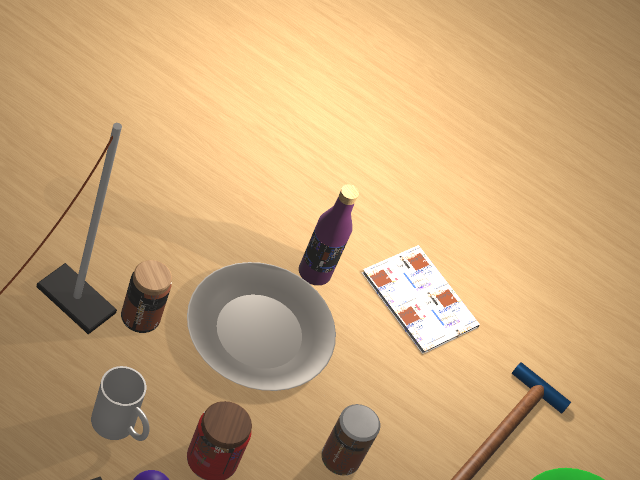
Would you say the can near (350,439) lies more than 160 cm from where the camera is? yes
How far back from the lens is the surface at (413,301) in centimeters? 277 cm
what is distance of the jar near (146,296) to the camera
(in centimeters) 251 cm
What is the direct line distance between the can near (350,439) and the mug near (118,415) in centimeters? 36 cm
